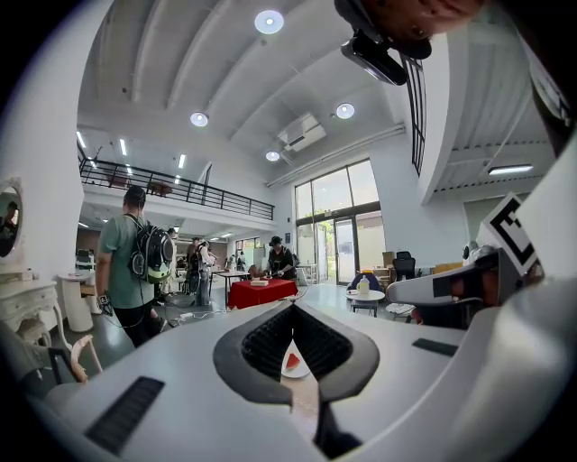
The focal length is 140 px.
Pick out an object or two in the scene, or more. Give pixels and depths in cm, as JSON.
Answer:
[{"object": "watermelon", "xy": [290, 361], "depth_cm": 49.2}]

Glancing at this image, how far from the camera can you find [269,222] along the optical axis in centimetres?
601.0

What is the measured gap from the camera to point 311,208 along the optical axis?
5.486 meters

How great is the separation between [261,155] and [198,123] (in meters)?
3.259

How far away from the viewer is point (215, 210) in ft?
14.131

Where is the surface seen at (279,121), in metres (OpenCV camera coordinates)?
(-0.389, -4.124, 4.153)

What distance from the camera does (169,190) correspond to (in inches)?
141.03

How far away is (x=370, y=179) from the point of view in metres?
4.001

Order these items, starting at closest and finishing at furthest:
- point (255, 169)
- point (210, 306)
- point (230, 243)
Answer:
1. point (210, 306)
2. point (255, 169)
3. point (230, 243)

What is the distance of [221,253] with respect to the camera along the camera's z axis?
279.27 inches

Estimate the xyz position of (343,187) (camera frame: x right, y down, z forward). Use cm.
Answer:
(197.5, -170.6, 463.7)

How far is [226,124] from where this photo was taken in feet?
13.548

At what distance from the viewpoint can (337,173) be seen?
4.852 metres

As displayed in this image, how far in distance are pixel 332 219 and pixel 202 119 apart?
207.86 inches

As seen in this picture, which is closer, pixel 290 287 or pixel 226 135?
pixel 290 287

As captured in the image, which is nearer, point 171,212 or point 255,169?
point 171,212

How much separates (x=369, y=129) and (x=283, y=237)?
5271 mm

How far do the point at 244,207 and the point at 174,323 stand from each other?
4840 millimetres
